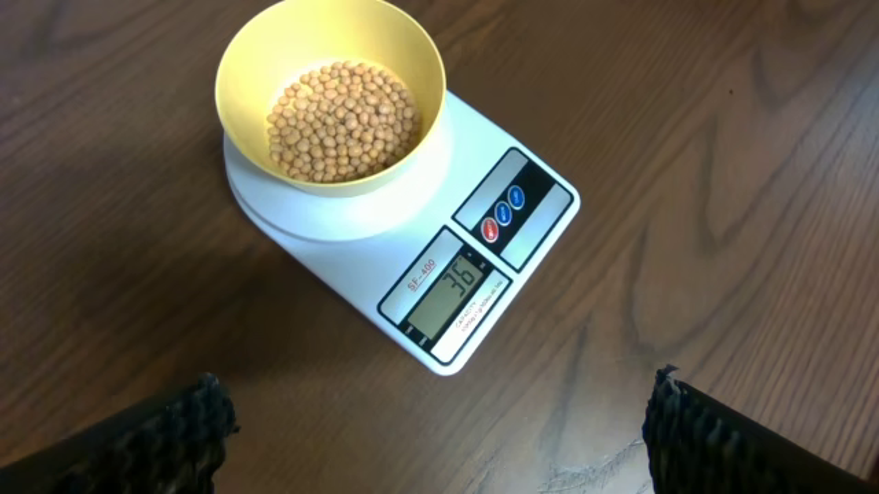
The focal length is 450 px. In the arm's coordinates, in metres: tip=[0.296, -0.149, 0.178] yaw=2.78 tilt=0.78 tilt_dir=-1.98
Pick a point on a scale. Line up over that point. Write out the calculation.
Scale: pixel (429, 247)
Spot straight below the gripper: (426, 401)
Offset right in the picture ≈ -0.001 m
Offset up in the picture ≈ 0.090 m
Picture right, in the arm's axes = (cos(yaw), sin(yaw)) = (cos(2.78), sin(2.78)) = (-0.935, 0.354)
Picture up, in the arm's axes = (-sin(yaw), cos(yaw)) = (-0.354, -0.935)
Move = offset right × picture right + offset up × picture up = -0.001 × (-0.935, 0.354) + 0.090 × (-0.354, -0.935) = (-0.031, -0.085) m
Target = tip + move = (0.296, -0.149) + (-0.031, -0.085) = (0.265, -0.234) m
Distance to move = √((-0.031)² + (-0.085)²) = 0.090 m
Already lined up (within 0.02 m)? 0.090 ≥ 0.02, so no
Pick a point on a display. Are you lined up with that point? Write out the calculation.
Display: pixel (456, 283)
Spot straight below the gripper: (426, 401)
Offset right in the picture ≈ 0.017 m
Offset up in the picture ≈ 0.068 m
Picture right, in the arm's axes = (cos(yaw), sin(yaw)) = (cos(2.78), sin(2.78)) = (-0.935, 0.354)
Picture up, in the arm's axes = (-sin(yaw), cos(yaw)) = (-0.354, -0.935)
Move = offset right × picture right + offset up × picture up = 0.017 × (-0.935, 0.354) + 0.068 × (-0.354, -0.935) = (-0.040, -0.058) m
Target = tip + move = (0.296, -0.149) + (-0.040, -0.058) = (0.256, -0.207) m
Distance to move = √((-0.040)² + (-0.058)²) = 0.070 m
Lined up (within 0.02 m)? 0.070 ≥ 0.02, so no
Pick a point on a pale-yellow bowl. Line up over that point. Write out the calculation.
Pale-yellow bowl: pixel (304, 34)
Spot straight below the gripper: (426, 401)
Offset right in the picture ≈ -0.077 m
Offset up in the picture ≈ 0.205 m
Picture right, in the arm's axes = (cos(yaw), sin(yaw)) = (cos(2.78), sin(2.78)) = (-0.935, 0.354)
Picture up, in the arm's axes = (-sin(yaw), cos(yaw)) = (-0.354, -0.935)
Move = offset right × picture right + offset up × picture up = -0.077 × (-0.935, 0.354) + 0.205 × (-0.354, -0.935) = (-0.001, -0.219) m
Target = tip + move = (0.296, -0.149) + (-0.001, -0.219) = (0.295, -0.368) m
Distance to move = √((-0.001)² + (-0.219)²) = 0.219 m
Already lined up (within 0.02 m)? 0.219 ≥ 0.02, so no
